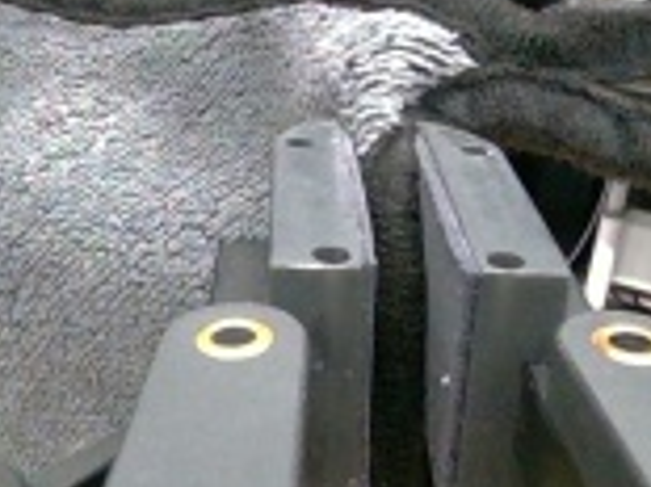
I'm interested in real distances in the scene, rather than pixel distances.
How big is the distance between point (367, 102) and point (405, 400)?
0.04m

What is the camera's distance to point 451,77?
10.6 centimetres

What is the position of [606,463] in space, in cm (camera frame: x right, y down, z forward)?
(1.9, 1.5, 6.5)

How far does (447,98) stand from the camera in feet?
0.35

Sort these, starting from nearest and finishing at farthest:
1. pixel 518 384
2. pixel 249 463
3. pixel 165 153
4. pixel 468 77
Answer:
pixel 249 463 < pixel 518 384 < pixel 468 77 < pixel 165 153

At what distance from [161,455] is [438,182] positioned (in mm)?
46

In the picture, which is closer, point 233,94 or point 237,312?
point 237,312

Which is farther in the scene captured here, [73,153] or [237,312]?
[73,153]

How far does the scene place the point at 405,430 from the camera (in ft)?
0.33

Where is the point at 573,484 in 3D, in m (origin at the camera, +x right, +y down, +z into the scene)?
(0.019, 0.019, 0.072)

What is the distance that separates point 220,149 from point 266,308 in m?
0.05

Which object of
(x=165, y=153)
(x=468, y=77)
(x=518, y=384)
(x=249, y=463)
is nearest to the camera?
(x=249, y=463)

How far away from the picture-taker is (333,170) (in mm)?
97

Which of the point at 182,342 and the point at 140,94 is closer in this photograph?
the point at 182,342

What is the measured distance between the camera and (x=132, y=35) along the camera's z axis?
0.462 feet

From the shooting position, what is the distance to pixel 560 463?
0.07m

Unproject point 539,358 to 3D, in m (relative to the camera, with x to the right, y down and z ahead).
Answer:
(0.018, 0.010, 0.080)

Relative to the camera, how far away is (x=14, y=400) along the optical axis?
0.13m

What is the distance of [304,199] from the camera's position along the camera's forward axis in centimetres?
9.1

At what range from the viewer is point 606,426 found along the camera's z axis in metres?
0.07

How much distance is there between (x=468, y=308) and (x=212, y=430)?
2.7 centimetres

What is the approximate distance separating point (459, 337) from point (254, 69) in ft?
0.19
